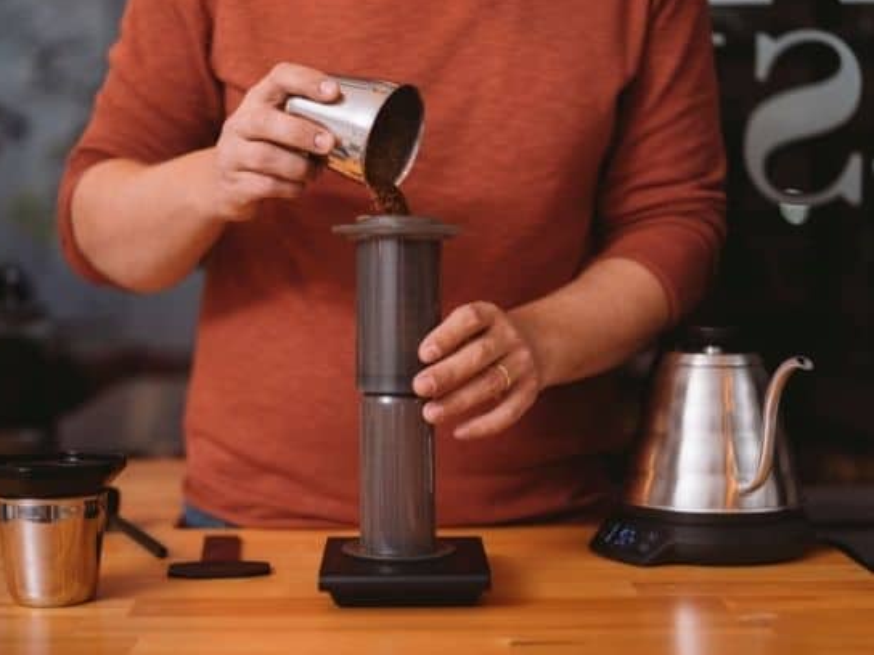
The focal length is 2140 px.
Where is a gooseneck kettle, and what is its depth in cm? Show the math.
Location: (710, 463)
Opposite edges: (691, 562), (735, 331)
Span in the image = sqrt((735 - 691)**2 + (562 - 331)**2) = 235 px
Physical span ~ 20.0 cm
Depth = focal length * physical span / span in the image = 2140 * 20.0 / 235 = 182.1 cm
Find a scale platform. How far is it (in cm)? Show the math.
Location: (407, 577)
Opposite edges: (320, 578), (489, 575)
Span in the image = sqrt((489 - 320)**2 + (578 - 575)**2) = 169 px
Physical span ~ 13.0 cm
Depth = focal length * physical span / span in the image = 2140 * 13.0 / 169 = 164.6 cm
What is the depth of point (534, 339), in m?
1.794
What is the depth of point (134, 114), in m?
1.970
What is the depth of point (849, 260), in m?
2.305
